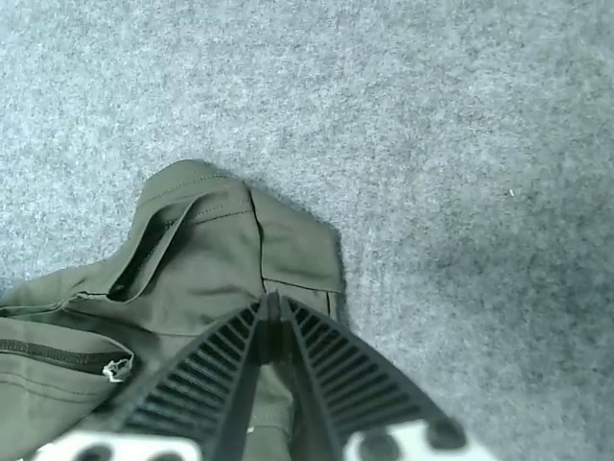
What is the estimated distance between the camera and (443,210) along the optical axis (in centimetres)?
22.3

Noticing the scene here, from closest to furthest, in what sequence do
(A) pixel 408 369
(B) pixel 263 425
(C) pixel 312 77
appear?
(B) pixel 263 425
(A) pixel 408 369
(C) pixel 312 77

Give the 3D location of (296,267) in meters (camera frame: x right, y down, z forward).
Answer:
(-0.004, 0.019, 0.227)

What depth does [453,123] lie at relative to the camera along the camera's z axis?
22.9cm

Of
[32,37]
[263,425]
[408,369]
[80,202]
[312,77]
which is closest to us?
[263,425]

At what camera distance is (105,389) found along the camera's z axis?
0.754 ft

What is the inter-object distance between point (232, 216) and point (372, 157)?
0.275ft

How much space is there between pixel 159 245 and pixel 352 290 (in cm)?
11.1

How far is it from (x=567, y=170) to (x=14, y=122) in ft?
1.196

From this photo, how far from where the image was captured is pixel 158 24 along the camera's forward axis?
11.84 inches

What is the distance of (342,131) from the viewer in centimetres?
24.5

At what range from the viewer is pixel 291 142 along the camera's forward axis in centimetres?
25.4

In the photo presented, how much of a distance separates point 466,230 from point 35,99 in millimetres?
314

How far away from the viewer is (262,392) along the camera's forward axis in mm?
207

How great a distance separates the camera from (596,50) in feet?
0.709

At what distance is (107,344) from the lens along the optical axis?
9.26 inches

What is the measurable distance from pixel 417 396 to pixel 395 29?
0.734 ft

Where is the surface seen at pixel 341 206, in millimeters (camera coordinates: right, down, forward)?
(20, -14, 238)

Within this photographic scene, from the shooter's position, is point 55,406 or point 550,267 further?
point 55,406

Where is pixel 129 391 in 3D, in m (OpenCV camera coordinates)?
(-0.099, 0.090, 0.245)

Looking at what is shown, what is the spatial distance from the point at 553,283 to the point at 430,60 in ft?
0.433

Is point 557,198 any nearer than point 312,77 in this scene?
Yes

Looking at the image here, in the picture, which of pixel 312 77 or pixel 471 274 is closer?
pixel 471 274
